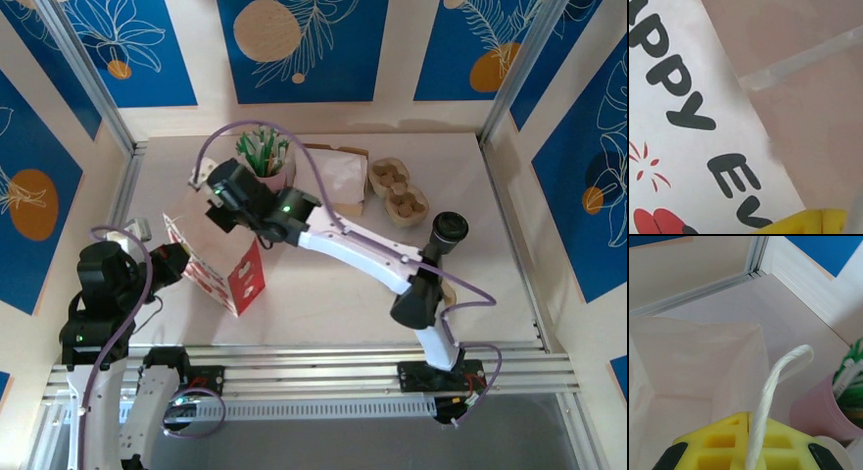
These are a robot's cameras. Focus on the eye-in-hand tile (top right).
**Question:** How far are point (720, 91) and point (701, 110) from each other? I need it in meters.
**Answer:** 0.010 m

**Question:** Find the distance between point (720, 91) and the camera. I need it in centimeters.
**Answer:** 11.8 cm

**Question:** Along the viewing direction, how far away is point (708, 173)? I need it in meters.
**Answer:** 0.132 m

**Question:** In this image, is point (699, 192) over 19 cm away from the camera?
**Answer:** no

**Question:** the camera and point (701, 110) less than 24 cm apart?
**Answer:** yes

